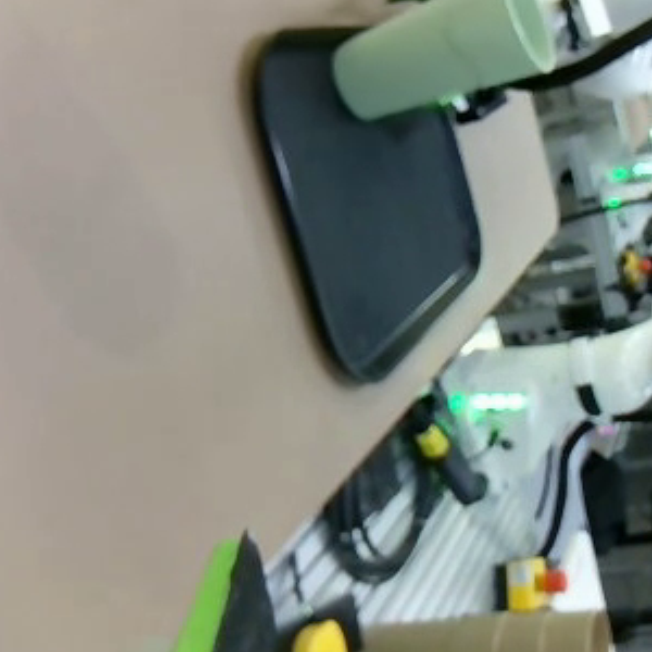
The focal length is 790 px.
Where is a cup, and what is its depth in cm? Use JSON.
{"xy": [481, 38], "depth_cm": 55.3}
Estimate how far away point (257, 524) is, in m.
0.435
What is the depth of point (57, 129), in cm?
35.2
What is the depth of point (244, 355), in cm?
45.7
